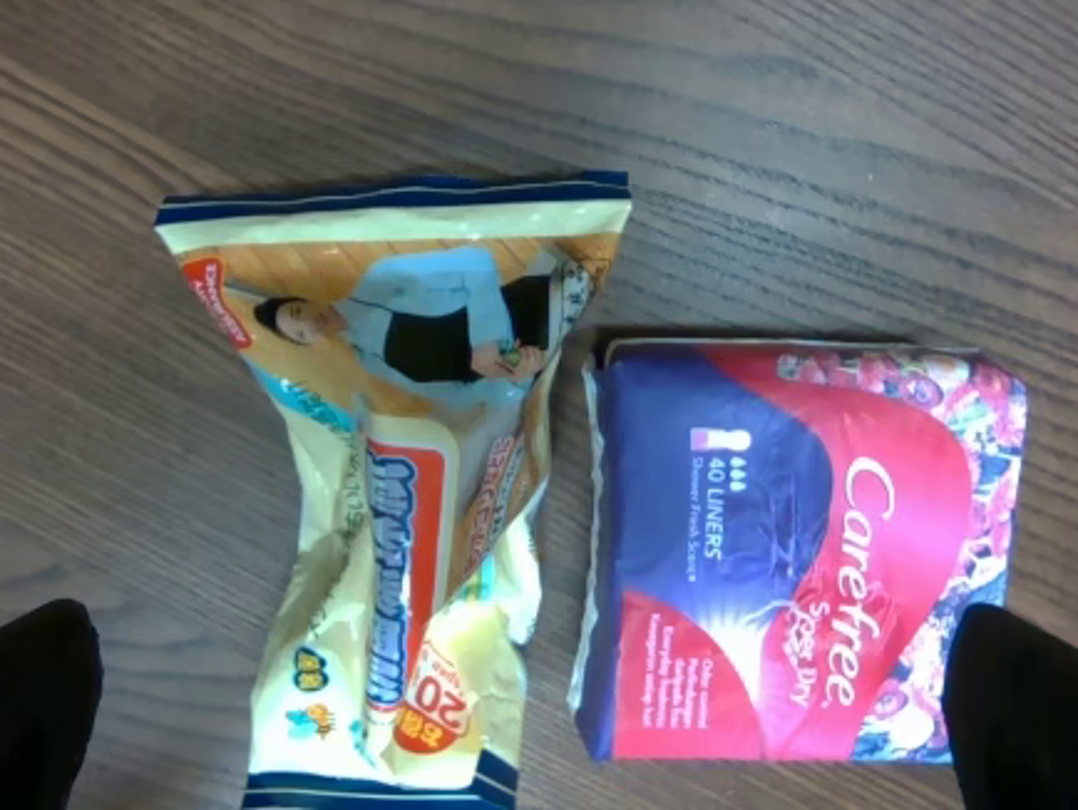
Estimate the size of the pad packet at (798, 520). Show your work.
Real size ≈ 12.7 cm
Endpoints: (789, 759), (805, 344)
Size in pixels = √((805 - 789)² + (759 - 344)²) = 415 px
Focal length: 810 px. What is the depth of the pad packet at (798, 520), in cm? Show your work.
Distance from the camera = focal length × real size / size in pixels = 810 × 12.7 / 415 = 24.8 cm
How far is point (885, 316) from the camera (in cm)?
27.7
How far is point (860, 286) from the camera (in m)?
0.275
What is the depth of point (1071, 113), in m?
0.262
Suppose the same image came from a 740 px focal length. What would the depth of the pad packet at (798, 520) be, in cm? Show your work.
Distance from the camera = focal length × real size / size in pixels = 740 × 12.7 / 415 = 22.6 cm
